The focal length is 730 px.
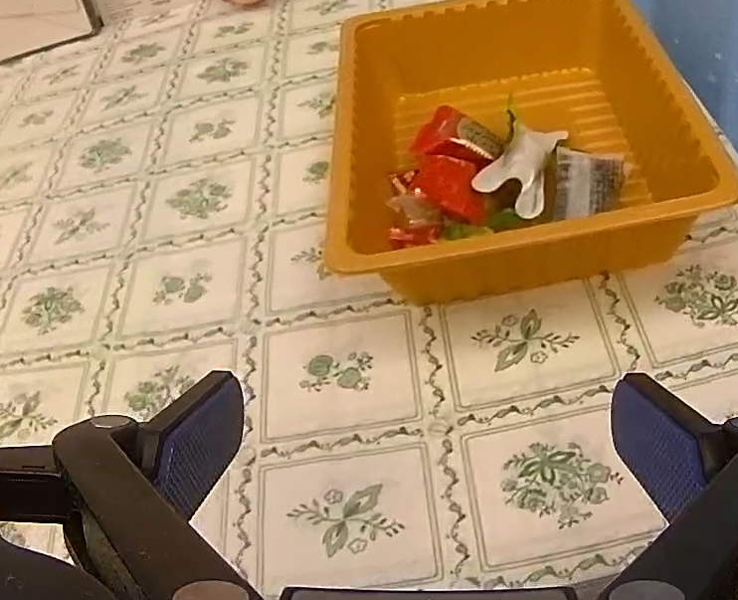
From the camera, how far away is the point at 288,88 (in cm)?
61.0

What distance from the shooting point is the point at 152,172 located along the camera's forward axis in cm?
57.0

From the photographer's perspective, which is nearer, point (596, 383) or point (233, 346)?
point (596, 383)

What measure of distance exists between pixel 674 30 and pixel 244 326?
34.74 inches

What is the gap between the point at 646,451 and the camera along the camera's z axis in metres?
0.113

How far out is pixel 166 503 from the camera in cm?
7.8

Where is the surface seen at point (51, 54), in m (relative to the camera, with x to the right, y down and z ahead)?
(-0.374, -0.273, 0.775)

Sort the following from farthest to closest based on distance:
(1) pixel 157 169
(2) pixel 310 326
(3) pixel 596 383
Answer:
(1) pixel 157 169 > (2) pixel 310 326 > (3) pixel 596 383

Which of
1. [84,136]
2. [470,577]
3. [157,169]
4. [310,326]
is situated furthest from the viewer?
[84,136]

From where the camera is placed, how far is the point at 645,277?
397mm

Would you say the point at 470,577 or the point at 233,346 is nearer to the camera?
the point at 470,577

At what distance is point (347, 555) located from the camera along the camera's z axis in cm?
33.0

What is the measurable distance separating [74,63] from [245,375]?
0.514 m

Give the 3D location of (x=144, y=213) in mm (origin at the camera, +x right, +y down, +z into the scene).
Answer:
(-168, -62, 538)

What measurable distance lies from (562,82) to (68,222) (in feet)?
1.312

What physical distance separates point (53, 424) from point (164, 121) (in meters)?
0.304

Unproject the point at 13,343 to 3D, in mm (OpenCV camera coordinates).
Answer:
(-244, 35, 472)

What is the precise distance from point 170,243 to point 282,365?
0.489 ft

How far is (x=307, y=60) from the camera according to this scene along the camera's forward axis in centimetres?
63.5

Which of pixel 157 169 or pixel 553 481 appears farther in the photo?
pixel 157 169

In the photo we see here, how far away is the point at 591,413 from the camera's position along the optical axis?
350mm

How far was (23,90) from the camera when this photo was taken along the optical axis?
728 mm

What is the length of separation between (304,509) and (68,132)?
0.458m
